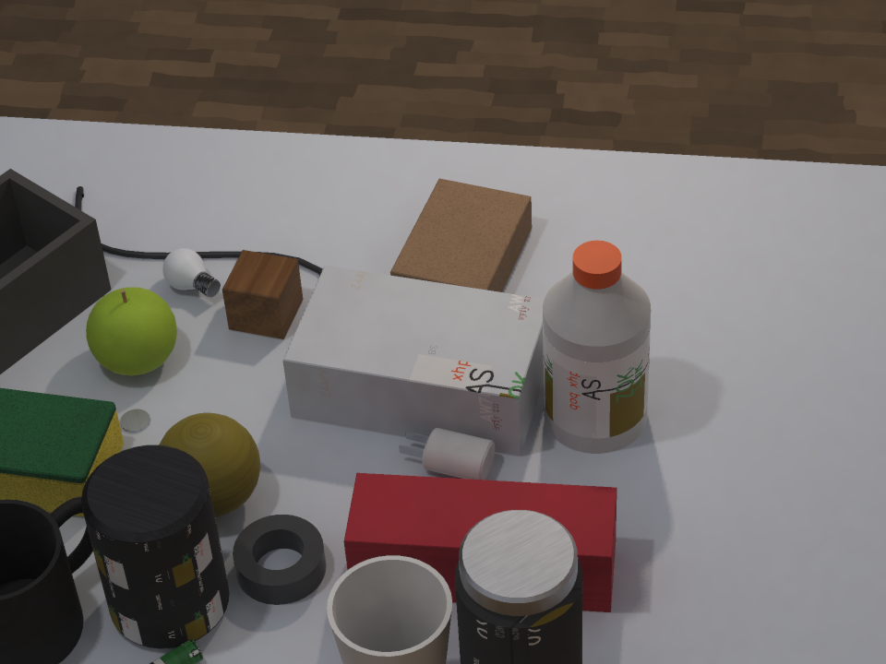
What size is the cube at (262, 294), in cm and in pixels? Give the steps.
Real span: about 5.6 cm
Edge pixels: (255, 334), (270, 254)
Span in the image = sqrt((270 - 255)^2 + (334 - 254)^2) = 81 px
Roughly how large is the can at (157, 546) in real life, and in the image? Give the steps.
Real span: about 12.4 cm
Edge pixels: (132, 447), (183, 642)
Span in the image = sqrt((183 - 132)^2 + (642 - 447)^2) = 202 px
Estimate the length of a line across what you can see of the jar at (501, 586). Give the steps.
Real span: about 6.8 cm
Edge pixels: (455, 586), (581, 586)
Span in the image = 581 - 455 = 126 px
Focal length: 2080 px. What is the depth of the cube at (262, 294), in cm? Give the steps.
Depth = focal length * real span / span in the image = 2080 * 5.6 / 81 = 143.8 cm
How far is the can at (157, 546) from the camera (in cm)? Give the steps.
Depth = focal length * real span / span in the image = 2080 * 12.4 / 202 = 127.7 cm
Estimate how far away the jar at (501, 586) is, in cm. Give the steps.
Depth = focal length * real span / span in the image = 2080 * 6.8 / 126 = 112.3 cm
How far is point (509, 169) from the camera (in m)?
1.56
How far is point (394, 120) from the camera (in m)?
2.69
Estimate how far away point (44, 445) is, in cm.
132.8
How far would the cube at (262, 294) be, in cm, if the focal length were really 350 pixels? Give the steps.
Depth = focal length * real span / span in the image = 350 * 5.6 / 81 = 24.2 cm
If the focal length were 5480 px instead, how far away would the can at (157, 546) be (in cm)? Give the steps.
Depth = focal length * real span / span in the image = 5480 * 12.4 / 202 = 336.4 cm
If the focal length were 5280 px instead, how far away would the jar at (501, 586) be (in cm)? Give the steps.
Depth = focal length * real span / span in the image = 5280 * 6.8 / 126 = 285.0 cm
